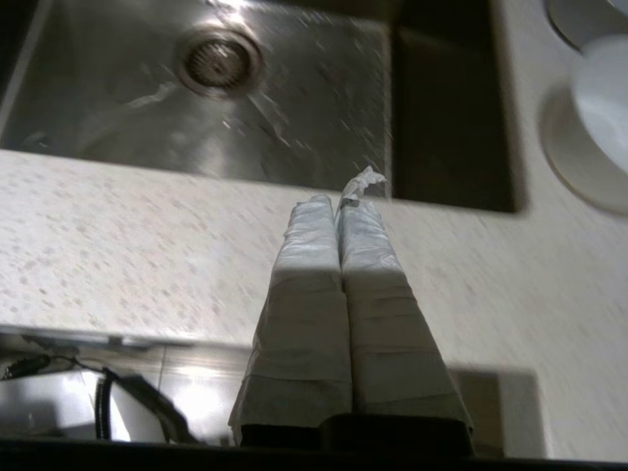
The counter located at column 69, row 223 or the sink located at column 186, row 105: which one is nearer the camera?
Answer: the counter
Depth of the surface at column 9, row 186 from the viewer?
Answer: roughly 23.8 cm
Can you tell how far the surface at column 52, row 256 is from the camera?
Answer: roughly 22.9 cm
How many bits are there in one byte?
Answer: Eight bits
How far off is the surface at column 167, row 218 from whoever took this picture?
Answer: roughly 24.9 cm
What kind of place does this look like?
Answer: A counter with a sink
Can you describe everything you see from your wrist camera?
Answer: I'm looking down at a pale speckled counter with a metal sink set into it, and the sink has a round drain. My two gripper fingers, wrapped in whitish tape, point towards the sink. Some white rounded dishware is partly visible at the right, and a dark cable is at the lower left.
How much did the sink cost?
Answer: I can't tell the sink's price from the photo.
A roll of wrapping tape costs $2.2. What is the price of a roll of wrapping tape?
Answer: $2.2
